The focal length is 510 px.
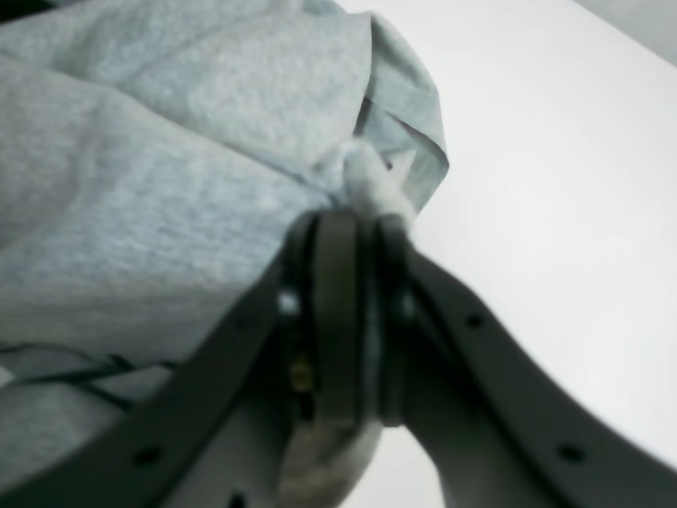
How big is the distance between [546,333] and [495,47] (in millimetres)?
255

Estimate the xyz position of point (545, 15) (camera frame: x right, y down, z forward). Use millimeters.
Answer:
(194, -222, 472)

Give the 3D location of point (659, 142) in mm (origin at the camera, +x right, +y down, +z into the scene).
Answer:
(278, -96, 429)

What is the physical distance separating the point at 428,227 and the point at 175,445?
29.8cm

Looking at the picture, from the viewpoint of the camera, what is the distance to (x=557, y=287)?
0.344 metres

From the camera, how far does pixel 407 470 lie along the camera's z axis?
278mm

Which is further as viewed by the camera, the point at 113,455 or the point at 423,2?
the point at 423,2

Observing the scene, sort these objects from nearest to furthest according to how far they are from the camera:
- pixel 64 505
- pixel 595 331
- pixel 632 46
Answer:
pixel 64 505
pixel 595 331
pixel 632 46

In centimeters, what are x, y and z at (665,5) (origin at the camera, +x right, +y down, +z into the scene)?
(31.8, -24.1, 48.6)

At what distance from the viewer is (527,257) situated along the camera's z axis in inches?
13.78

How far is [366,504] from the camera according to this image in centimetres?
26.7

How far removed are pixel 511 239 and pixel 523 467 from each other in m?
0.316

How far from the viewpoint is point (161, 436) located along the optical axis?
62mm

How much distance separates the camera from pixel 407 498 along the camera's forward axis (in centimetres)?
27.2

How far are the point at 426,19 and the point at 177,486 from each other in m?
0.452

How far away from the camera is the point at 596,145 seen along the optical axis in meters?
0.412

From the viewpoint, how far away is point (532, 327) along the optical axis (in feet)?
1.075

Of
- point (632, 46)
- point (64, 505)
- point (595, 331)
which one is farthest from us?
point (632, 46)

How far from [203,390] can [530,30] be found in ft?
1.595

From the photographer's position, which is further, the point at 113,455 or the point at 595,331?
the point at 595,331

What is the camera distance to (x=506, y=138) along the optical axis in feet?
1.300
